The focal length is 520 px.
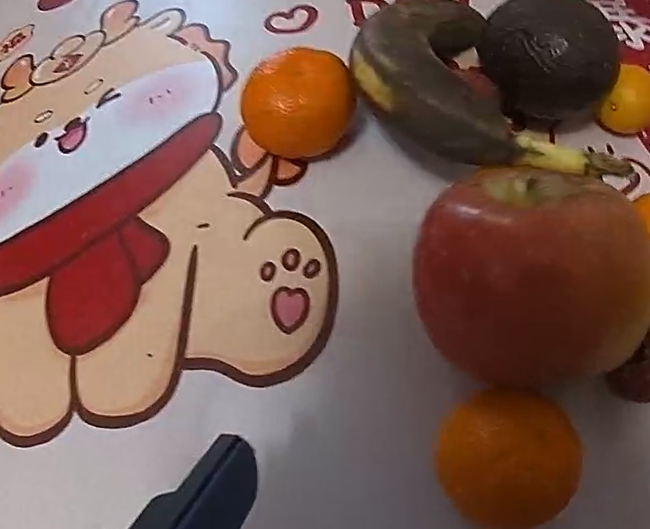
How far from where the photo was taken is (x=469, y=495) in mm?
115

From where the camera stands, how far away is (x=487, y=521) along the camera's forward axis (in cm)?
11.5

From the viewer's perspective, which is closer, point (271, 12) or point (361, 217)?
point (361, 217)

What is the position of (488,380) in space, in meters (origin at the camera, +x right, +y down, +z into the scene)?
(0.041, 0.029, 0.123)

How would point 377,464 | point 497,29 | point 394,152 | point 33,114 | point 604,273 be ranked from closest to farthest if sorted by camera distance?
1. point 604,273
2. point 377,464
3. point 497,29
4. point 394,152
5. point 33,114

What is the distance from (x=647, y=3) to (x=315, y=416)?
33.2 centimetres

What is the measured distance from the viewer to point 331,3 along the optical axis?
0.27m

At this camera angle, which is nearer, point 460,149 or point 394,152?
point 460,149

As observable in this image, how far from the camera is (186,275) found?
0.19 meters

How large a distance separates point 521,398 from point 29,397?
170 millimetres

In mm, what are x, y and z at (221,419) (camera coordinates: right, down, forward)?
(-35, 48, 158)

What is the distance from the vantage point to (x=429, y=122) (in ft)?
0.51

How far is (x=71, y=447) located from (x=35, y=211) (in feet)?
0.36

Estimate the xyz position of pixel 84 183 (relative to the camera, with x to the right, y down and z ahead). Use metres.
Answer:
(-0.111, -0.037, 0.217)

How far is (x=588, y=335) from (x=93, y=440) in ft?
0.51

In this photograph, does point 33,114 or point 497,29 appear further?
point 33,114

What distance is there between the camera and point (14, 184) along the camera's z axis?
0.733 feet

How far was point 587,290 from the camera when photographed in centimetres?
10.4

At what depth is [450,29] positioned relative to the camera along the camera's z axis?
0.709 feet

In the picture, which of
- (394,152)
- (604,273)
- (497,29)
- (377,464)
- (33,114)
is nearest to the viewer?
(604,273)

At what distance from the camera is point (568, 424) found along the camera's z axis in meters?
0.12

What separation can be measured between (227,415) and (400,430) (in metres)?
0.06

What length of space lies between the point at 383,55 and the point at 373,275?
0.08 meters
